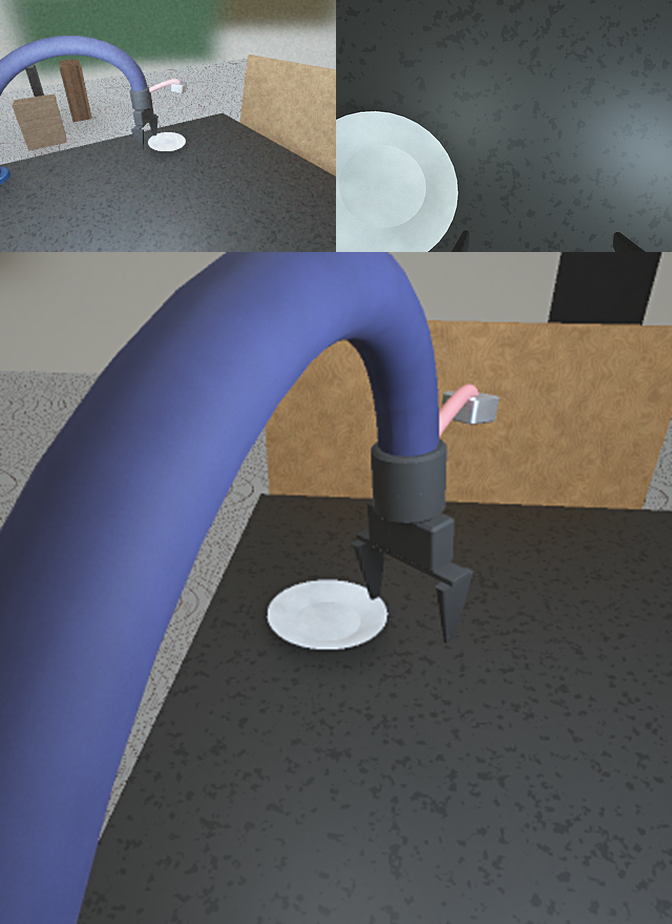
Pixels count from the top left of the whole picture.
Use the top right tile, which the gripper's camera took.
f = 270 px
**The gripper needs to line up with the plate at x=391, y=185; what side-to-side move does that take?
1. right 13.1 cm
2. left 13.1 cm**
2

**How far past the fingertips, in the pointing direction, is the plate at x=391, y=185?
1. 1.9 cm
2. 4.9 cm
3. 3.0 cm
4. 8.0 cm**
4

